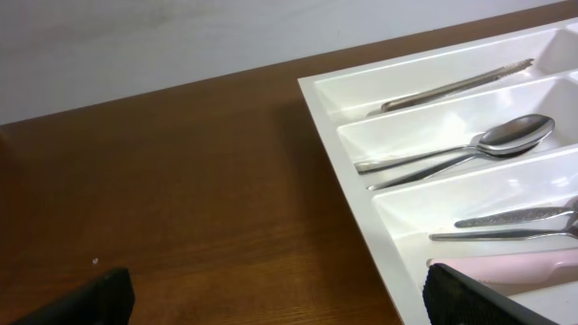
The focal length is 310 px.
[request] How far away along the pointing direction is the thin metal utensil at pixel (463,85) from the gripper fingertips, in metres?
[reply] The thin metal utensil at pixel (463,85) is 0.345 m ahead.
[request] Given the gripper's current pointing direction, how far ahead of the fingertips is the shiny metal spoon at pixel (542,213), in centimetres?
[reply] Approximately 14.5 cm.
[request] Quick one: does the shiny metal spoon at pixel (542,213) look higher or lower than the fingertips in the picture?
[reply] The shiny metal spoon at pixel (542,213) is higher in the picture.
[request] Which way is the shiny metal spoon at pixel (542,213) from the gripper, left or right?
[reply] Right, no doubt.
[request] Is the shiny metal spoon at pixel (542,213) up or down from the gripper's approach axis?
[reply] In the gripper's own frame, the vertical direction toward the shiny metal spoon at pixel (542,213) is down.
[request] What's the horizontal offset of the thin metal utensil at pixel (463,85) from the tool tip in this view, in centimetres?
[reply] Probably 24.1 cm to the right.
